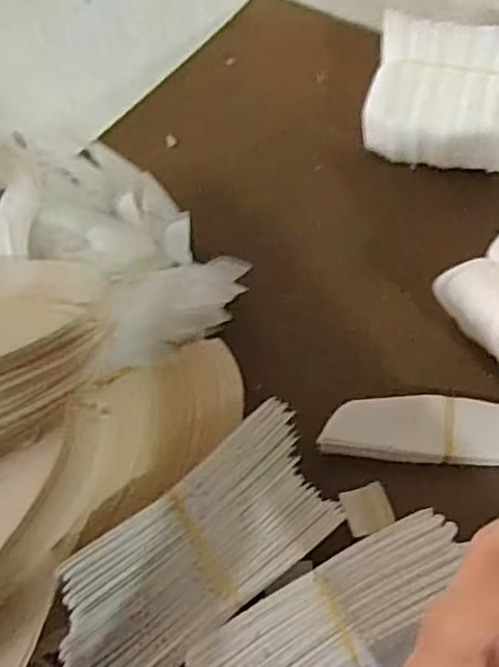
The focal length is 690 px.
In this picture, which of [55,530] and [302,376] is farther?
[302,376]

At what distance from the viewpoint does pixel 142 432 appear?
48.2cm

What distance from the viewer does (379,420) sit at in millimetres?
502

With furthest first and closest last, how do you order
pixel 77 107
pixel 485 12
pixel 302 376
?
pixel 77 107, pixel 485 12, pixel 302 376

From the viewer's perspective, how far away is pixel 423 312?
0.584 m

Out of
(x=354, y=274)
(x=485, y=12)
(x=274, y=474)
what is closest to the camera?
(x=274, y=474)

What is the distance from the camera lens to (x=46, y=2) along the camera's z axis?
1.074 m

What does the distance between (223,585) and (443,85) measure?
470mm

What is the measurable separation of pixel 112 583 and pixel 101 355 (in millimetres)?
136

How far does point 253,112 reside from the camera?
0.735 meters

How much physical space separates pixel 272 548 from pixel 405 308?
253mm

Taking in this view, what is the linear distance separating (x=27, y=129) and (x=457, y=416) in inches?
46.45

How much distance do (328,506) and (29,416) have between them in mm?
198

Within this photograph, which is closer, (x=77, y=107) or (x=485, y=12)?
(x=485, y=12)

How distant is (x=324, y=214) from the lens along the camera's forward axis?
2.139 ft

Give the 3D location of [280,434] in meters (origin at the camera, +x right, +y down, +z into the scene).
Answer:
(0.023, 0.072, 0.484)

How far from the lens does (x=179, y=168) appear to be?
0.670m

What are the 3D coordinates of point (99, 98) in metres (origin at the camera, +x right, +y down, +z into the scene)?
(-0.243, -0.385, 1.197)

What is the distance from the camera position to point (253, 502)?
1.487ft

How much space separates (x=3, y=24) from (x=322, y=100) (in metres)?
0.697

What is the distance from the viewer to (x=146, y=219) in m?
0.581

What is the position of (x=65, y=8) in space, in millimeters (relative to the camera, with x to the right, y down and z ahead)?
(-260, -465, 1059)

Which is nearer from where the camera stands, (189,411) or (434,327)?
(189,411)
